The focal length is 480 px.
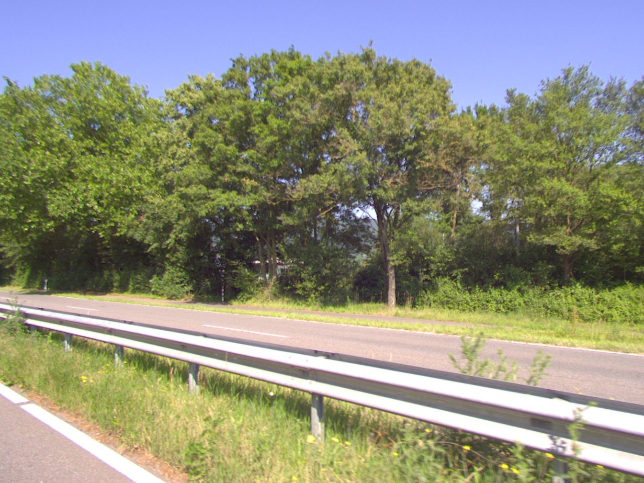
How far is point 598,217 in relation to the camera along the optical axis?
20.4 meters

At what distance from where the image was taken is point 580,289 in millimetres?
21905

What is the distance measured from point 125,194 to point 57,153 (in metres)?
4.72

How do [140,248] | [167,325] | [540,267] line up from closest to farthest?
[167,325] < [540,267] < [140,248]

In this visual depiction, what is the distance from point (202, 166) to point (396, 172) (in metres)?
12.9

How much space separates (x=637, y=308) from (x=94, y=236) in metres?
38.7

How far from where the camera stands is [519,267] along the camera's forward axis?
87.1 ft

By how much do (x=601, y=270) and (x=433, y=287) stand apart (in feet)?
29.4

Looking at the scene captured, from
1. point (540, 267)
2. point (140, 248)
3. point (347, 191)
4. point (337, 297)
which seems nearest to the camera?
point (347, 191)

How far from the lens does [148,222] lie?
32994mm

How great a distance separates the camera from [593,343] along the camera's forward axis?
1160 centimetres

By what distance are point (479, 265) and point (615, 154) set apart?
29.8 ft

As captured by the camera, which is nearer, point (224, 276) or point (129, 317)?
point (129, 317)

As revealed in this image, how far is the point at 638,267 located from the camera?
21.5 meters

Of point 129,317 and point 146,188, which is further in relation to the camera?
point 146,188

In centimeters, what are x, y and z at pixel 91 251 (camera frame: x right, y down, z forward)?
(-1886, 81, 4116)

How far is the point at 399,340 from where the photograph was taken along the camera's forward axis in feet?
39.8

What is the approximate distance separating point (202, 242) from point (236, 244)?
3402 millimetres

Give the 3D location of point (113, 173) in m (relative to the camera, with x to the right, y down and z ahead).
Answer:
(-13.85, -4.43, 33.53)

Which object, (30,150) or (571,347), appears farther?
(30,150)

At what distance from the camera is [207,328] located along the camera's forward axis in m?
14.9

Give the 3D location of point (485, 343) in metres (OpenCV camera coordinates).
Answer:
(4.04, 2.45, 11.42)

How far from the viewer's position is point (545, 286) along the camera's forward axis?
23.7m
